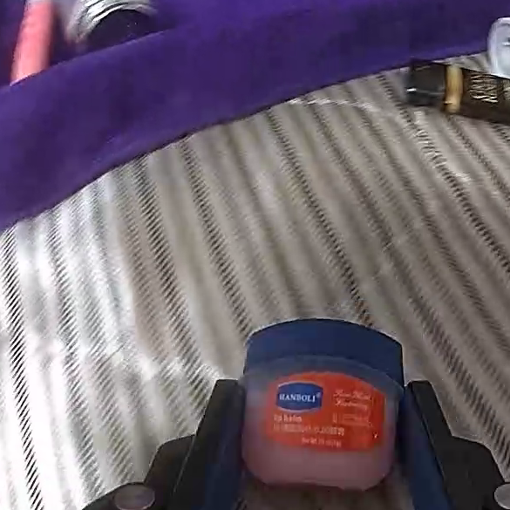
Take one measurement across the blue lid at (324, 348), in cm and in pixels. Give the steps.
Real size ≈ 3.5 cm
Edge pixels: (248, 342), (401, 355)
Size in the image = sqrt((401 - 248)^2 + (355 - 342)^2) = 154 px
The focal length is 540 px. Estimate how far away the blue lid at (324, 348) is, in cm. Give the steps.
Depth = focal length * real size / size in the image = 540 * 3.5 / 154 = 12.3 cm
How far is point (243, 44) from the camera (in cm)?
16.0
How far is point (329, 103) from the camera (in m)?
0.190
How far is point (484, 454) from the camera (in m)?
0.091
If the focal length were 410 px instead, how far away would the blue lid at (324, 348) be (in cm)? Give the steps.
Depth = focal length * real size / size in the image = 410 * 3.5 / 154 = 9.3 cm
